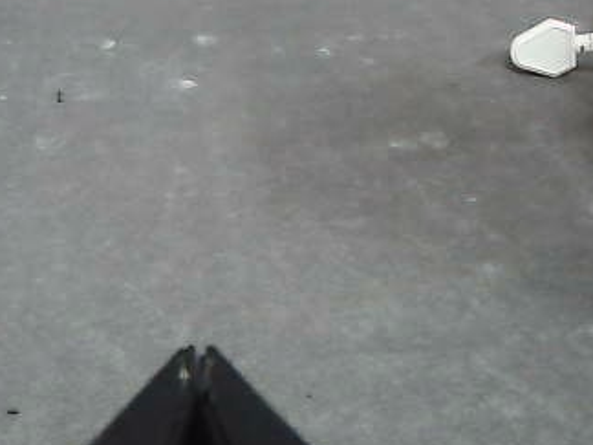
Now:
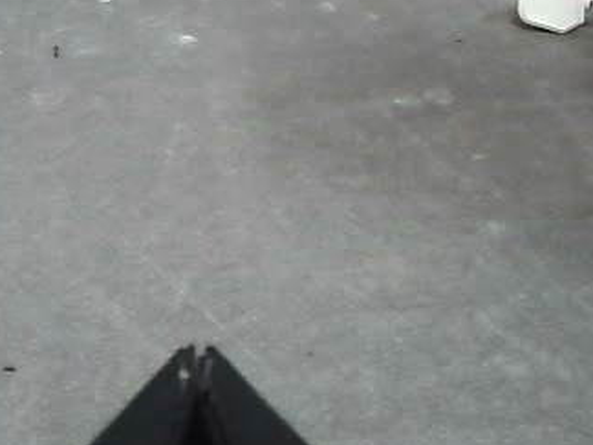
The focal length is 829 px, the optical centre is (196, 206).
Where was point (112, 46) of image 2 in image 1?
[114, 91]
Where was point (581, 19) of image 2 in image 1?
[572, 63]
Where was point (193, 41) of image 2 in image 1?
[193, 85]
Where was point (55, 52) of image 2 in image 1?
[58, 97]
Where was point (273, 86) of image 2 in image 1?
[272, 130]
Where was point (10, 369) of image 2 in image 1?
[13, 412]
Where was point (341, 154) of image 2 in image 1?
[338, 197]
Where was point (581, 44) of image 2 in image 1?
[572, 88]
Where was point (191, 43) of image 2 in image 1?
[191, 87]
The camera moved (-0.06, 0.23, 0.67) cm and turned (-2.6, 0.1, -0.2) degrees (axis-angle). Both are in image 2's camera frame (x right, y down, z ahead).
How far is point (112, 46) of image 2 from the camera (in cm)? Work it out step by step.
Match in image 1: (114, 91)
Lens distortion: small
Corrected for the turn = (114, 91) rotated by (2.6, -0.1, 0.2) degrees = (112, 52)
Disparity in y = 52 - 46 = 6 px, too small to triangulate
Depth ~ 48.1 cm
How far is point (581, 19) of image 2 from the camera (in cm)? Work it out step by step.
Match in image 1: (572, 63)
Lens distortion: small
Corrected for the turn = (572, 63) rotated by (2.6, -0.1, 0.2) degrees = (574, 25)
Disparity in x = 574 - 581 = -7 px, too small to triangulate
Depth ~ 49.5 cm
